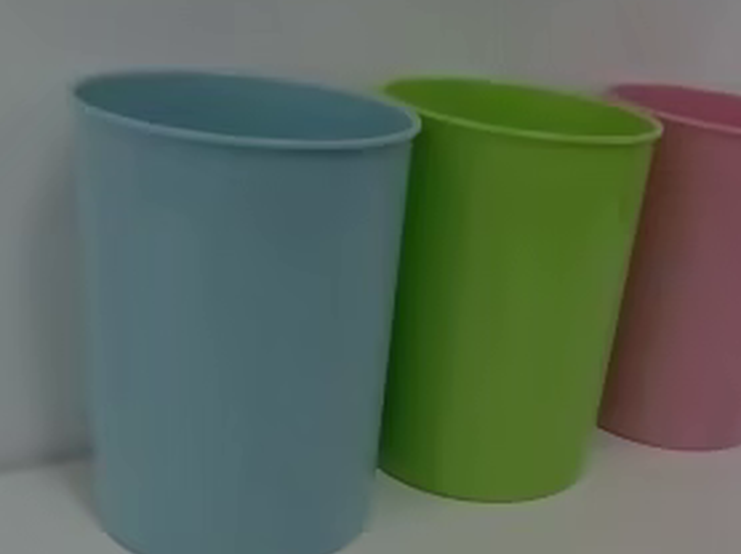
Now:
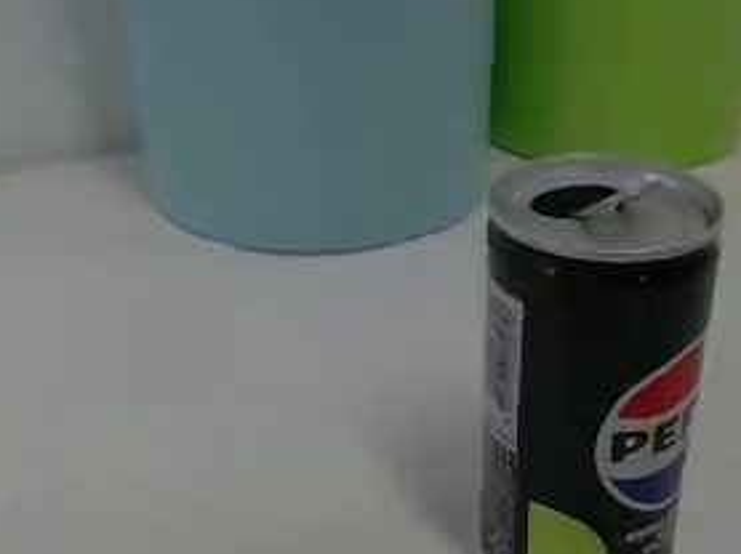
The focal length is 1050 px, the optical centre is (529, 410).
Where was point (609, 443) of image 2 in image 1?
out of view
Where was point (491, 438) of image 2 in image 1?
out of view
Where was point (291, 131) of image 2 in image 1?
[220, 484]
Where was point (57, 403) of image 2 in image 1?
out of view
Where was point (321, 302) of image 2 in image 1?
out of view
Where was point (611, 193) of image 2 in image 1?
out of view
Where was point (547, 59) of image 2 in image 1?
[427, 414]
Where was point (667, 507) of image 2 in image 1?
out of view
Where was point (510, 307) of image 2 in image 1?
out of view
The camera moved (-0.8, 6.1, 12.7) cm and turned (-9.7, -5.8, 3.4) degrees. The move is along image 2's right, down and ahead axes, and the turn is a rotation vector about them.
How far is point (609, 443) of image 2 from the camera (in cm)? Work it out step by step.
Match in image 1: out of view, so can't triangulate
Depth by eye: about 23.8 cm
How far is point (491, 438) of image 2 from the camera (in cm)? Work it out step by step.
Match in image 1: out of view, so can't triangulate
Depth by eye: about 25.6 cm
